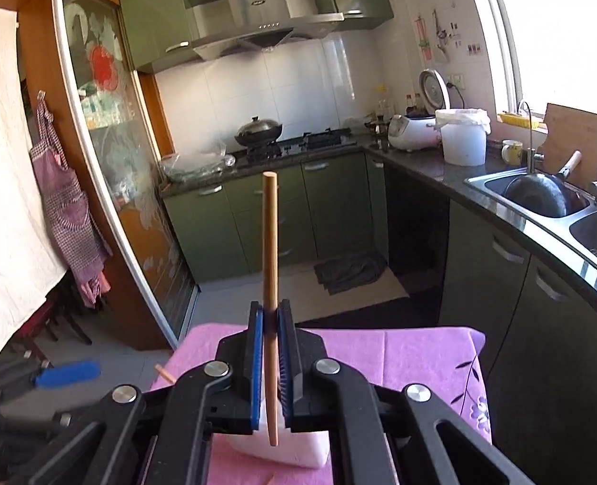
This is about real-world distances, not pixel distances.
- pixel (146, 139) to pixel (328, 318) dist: 1.56m
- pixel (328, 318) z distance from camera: 1.59m
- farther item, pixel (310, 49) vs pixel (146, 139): pixel (310, 49)
